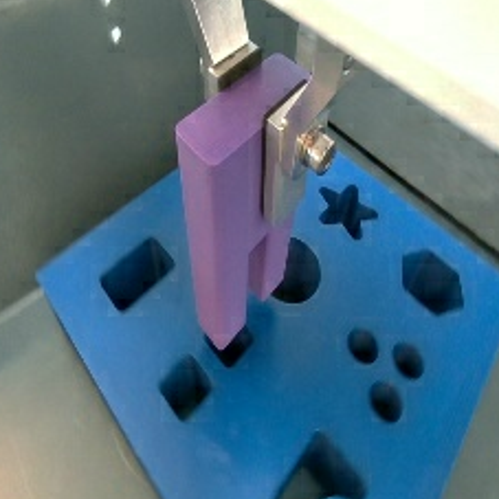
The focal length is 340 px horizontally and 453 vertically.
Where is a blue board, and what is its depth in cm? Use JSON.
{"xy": [363, 390], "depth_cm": 18.9}
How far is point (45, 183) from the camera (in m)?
0.251
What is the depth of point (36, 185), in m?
0.248
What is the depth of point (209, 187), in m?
0.119
